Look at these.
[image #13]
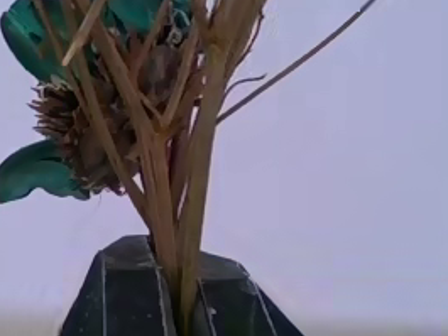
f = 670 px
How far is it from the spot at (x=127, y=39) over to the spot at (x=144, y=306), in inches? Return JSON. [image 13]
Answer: {"value_in": 1.6}
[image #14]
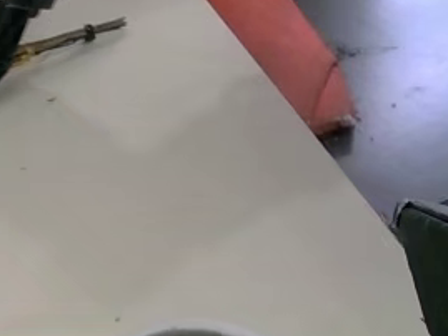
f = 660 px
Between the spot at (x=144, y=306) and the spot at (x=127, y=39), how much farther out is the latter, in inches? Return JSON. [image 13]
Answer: {"value_in": 0.9}
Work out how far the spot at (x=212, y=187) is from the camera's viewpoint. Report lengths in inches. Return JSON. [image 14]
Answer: {"value_in": 12.8}
